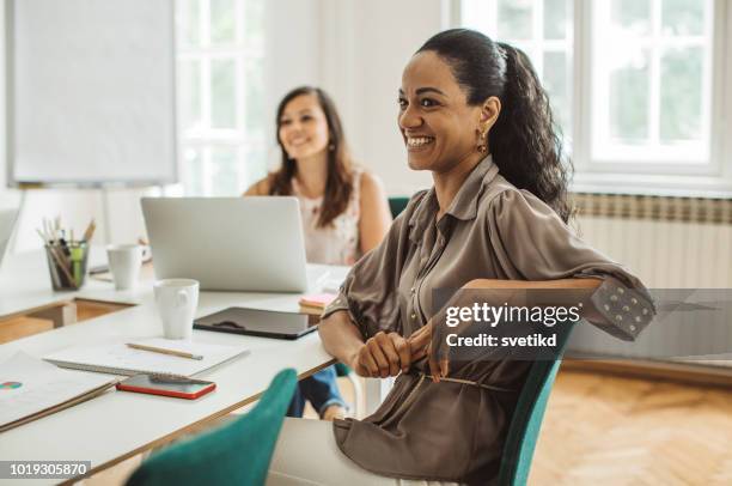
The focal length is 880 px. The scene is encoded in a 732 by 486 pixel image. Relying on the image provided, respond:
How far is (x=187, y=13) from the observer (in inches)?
194

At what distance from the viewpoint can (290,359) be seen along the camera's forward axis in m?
1.59

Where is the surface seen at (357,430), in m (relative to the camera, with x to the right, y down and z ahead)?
(-0.02, 0.31, 1.48)

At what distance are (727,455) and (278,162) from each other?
250 centimetres

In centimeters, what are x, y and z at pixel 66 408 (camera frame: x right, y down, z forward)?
(-45, 25, 131)

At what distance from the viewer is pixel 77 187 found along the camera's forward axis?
13.4 feet

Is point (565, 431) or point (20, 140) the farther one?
point (20, 140)

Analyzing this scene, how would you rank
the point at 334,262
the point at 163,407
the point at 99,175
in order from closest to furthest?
the point at 163,407
the point at 334,262
the point at 99,175

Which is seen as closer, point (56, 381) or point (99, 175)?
point (56, 381)

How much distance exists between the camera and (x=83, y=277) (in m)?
2.21

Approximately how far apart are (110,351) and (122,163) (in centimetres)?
281

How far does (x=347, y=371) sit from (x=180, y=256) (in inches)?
25.7

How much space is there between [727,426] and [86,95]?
3.09 meters

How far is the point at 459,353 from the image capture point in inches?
56.9

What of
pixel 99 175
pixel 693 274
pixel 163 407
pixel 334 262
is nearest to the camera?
pixel 163 407

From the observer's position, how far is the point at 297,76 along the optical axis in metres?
4.25

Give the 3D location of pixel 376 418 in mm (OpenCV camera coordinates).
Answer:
(18, 306, 1537)

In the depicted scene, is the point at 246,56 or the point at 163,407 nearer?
the point at 163,407

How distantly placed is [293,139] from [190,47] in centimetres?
226

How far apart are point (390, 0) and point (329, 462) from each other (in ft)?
9.75

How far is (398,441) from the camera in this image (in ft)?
4.75

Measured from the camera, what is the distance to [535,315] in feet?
4.52

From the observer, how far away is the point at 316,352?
1.65 metres
